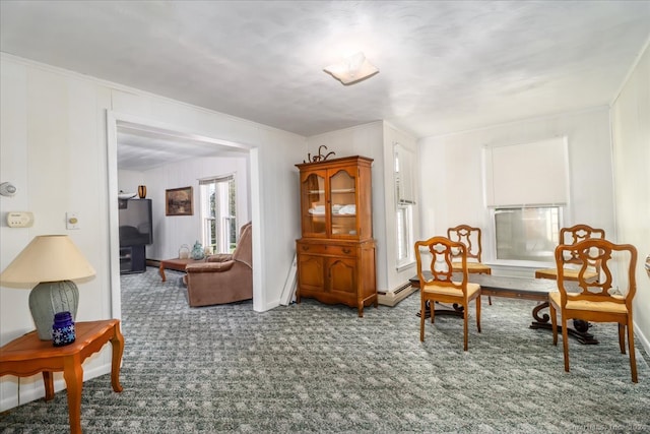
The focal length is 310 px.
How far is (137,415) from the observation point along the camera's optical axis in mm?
1961

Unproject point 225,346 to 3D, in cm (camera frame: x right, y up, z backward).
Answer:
(-95, -124, -296)

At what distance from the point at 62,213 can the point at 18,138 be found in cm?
58

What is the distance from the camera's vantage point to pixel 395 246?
169 inches

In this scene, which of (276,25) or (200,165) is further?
(200,165)

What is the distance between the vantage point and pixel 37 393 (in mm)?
2188

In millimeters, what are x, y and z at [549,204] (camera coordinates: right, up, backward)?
(2976, 161, -4070)

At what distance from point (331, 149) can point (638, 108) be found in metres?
3.20

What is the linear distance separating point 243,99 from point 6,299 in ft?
7.97

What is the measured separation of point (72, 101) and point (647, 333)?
16.7ft

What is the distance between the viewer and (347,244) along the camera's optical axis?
148 inches

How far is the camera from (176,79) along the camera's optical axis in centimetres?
262

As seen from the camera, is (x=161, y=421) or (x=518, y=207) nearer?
(x=161, y=421)

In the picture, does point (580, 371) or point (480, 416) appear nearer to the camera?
point (480, 416)

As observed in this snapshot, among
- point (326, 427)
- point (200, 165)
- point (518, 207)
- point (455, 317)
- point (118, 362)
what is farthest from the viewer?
point (200, 165)

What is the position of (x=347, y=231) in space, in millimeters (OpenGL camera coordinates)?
(293, -182, -3949)

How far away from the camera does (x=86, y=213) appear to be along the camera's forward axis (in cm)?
248

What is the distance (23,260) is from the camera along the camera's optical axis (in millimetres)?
1865

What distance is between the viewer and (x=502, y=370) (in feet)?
7.80

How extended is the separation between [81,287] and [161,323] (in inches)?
54.3

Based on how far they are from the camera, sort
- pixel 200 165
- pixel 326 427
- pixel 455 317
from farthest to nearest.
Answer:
pixel 200 165 > pixel 455 317 > pixel 326 427

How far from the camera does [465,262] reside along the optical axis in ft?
9.00

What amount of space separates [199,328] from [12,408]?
1539mm
